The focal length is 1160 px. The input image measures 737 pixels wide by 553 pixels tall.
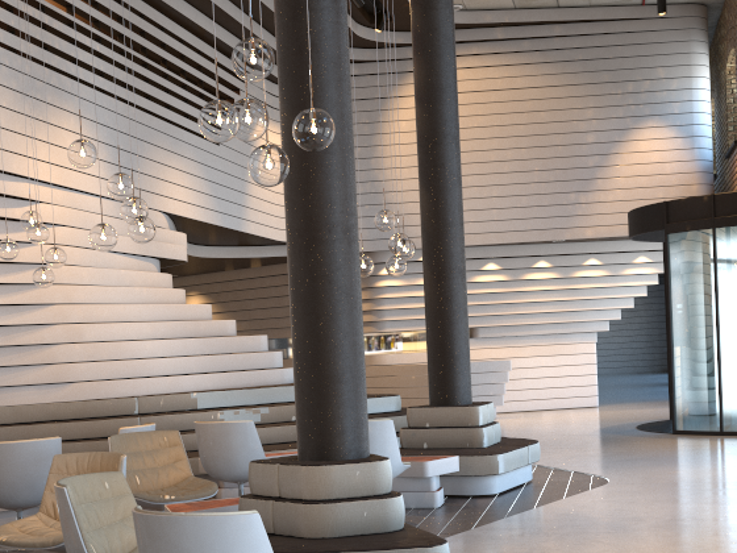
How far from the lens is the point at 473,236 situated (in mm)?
18249

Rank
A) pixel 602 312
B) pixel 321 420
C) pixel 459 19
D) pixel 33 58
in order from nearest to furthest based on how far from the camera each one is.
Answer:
pixel 321 420, pixel 33 58, pixel 459 19, pixel 602 312

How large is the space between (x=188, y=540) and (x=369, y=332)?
15172 millimetres

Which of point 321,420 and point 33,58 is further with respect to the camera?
point 33,58

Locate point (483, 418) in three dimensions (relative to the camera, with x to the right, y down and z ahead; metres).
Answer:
(0.98, 1.21, 9.97)

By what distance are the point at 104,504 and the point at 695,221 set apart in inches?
401

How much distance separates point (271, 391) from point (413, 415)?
193cm

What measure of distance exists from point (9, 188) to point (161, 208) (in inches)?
130

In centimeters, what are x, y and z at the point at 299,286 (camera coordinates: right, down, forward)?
(-35, 5, 593)

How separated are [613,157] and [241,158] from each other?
19.6 ft

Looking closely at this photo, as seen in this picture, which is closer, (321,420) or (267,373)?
(321,420)

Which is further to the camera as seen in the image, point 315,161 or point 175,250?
point 175,250

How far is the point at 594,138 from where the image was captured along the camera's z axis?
18.4m

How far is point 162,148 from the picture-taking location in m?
13.1

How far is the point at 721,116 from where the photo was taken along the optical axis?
64.5 feet

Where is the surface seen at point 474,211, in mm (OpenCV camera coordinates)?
(1610, -980, 18262)

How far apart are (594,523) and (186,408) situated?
14.8ft

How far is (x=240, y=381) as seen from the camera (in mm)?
11623

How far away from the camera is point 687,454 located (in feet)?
38.8

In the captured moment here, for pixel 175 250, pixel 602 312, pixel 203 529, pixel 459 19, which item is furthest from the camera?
pixel 602 312

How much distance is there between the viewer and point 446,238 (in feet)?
33.5

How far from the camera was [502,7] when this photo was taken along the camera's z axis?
17.9 m

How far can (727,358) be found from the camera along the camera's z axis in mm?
13705
